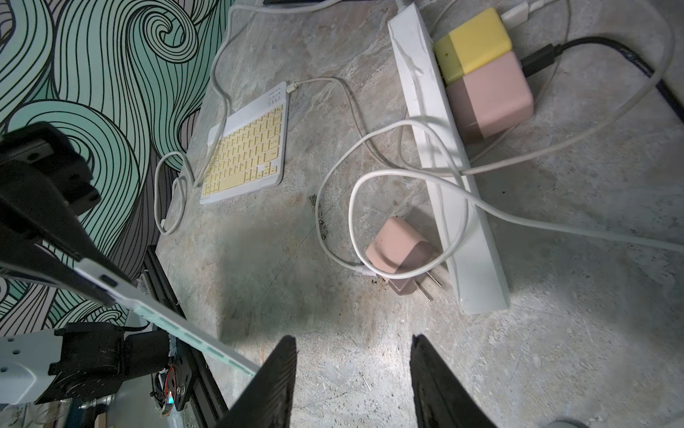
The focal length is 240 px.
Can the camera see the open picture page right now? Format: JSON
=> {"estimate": false}
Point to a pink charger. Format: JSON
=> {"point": [396, 252]}
